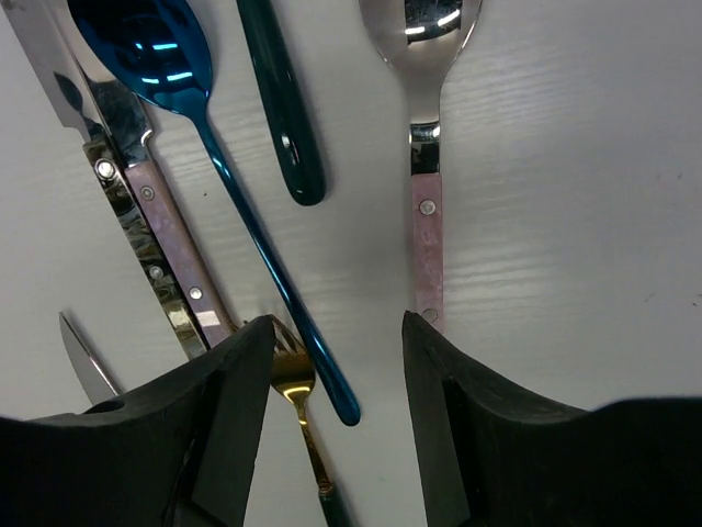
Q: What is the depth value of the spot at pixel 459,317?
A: Estimated at 7.6 in.
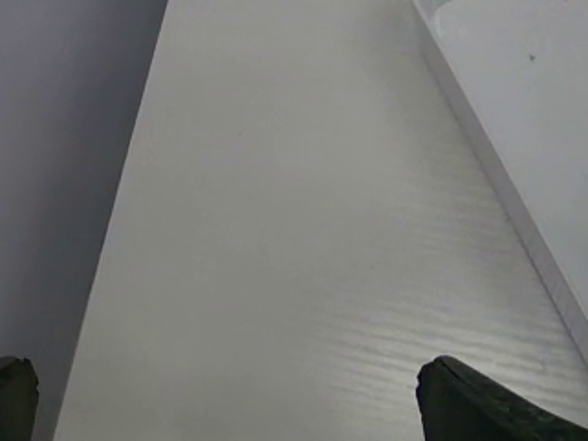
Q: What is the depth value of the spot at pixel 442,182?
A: Estimated at 10.2 in.
